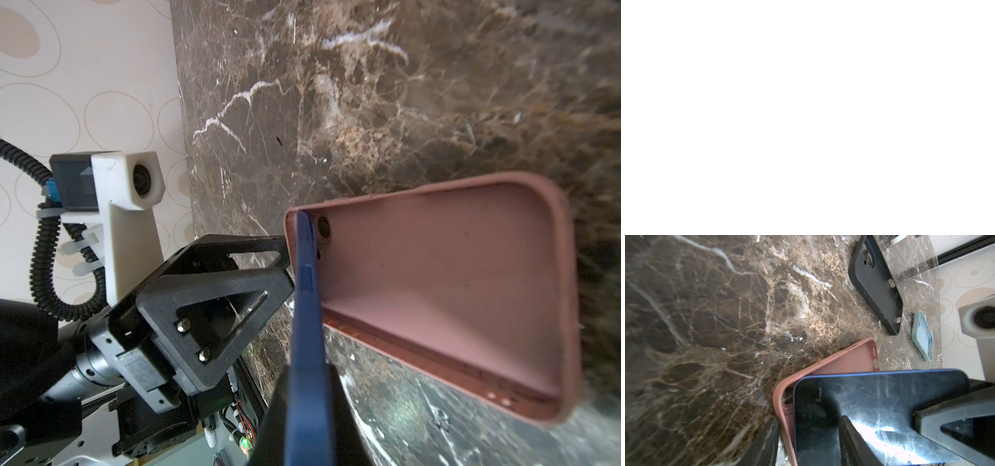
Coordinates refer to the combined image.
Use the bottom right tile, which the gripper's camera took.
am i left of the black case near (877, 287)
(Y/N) Y.
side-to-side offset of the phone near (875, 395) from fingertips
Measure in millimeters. 54mm to the right.
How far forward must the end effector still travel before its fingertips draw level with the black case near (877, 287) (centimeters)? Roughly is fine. Approx. 16cm.
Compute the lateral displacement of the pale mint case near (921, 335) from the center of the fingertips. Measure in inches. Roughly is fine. 12in to the right.
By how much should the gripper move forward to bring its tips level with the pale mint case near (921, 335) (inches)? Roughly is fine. Approx. 10in.
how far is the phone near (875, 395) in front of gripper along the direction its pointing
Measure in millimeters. Approx. 15mm.
